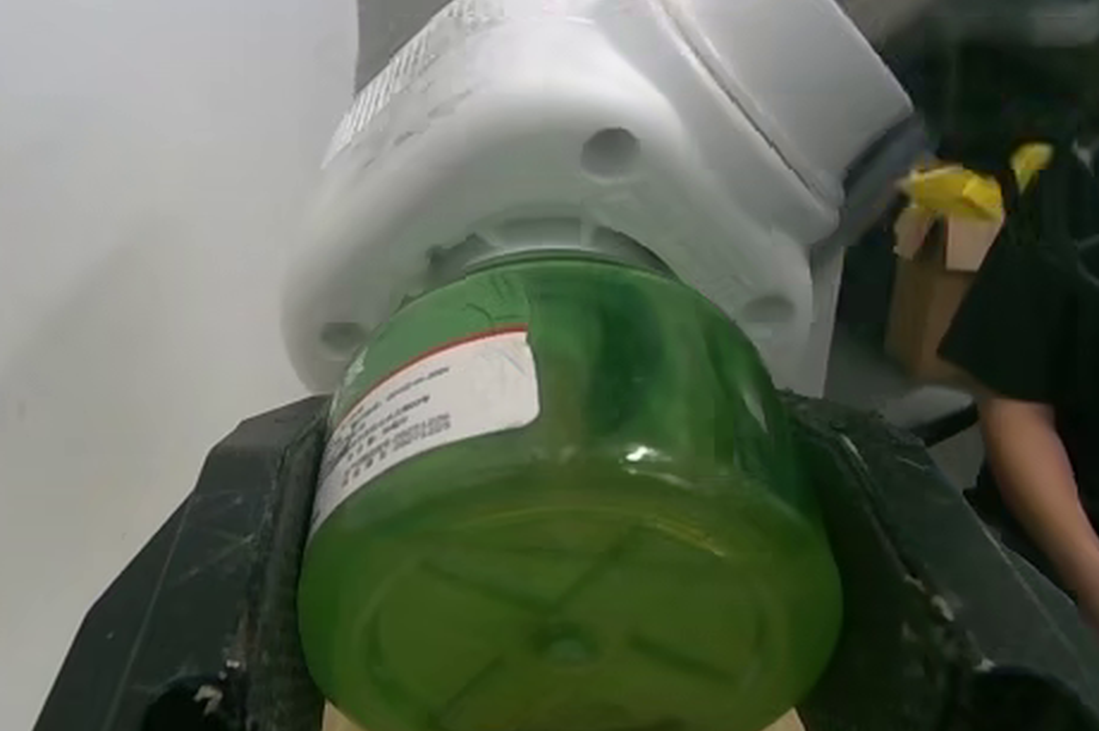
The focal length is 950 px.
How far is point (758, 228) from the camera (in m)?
0.100
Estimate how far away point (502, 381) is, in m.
0.074
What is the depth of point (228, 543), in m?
0.072
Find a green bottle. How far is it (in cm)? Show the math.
Position in the image: (569, 576)
Endpoints: (314, 517), (815, 517)
Span in the image = 815 - 314 = 501 px
Actual span ≈ 3.9 cm
Distance from the camera = focal length * actual span / span in the image = 950 * 3.9 / 501 = 7.4 cm
